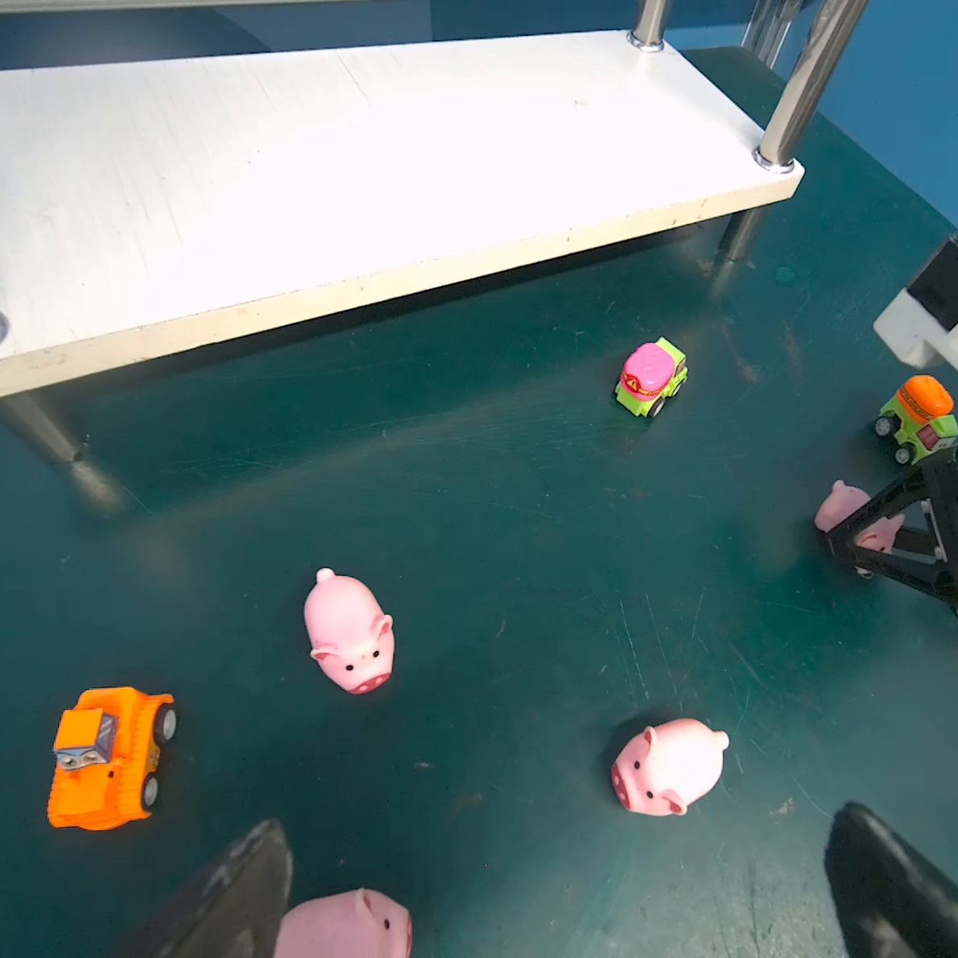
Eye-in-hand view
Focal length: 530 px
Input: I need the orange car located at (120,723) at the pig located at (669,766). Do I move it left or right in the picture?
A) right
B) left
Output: A
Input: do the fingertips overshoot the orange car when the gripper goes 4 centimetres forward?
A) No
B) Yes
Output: A
